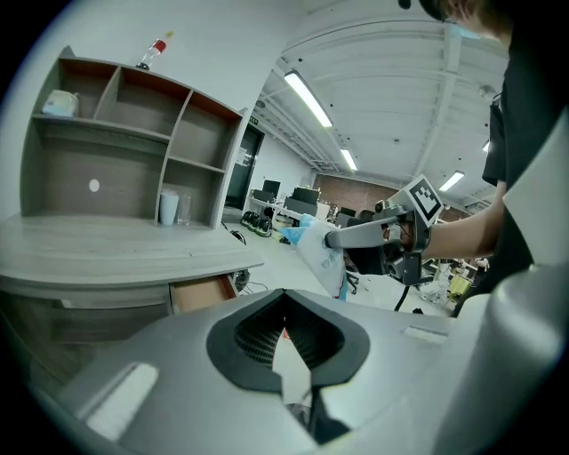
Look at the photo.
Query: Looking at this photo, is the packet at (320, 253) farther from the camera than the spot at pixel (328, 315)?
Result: yes
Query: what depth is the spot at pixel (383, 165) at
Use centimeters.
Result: 338.2cm
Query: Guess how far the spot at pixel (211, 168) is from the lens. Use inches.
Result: 19.9in
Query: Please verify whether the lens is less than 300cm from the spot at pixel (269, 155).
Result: no
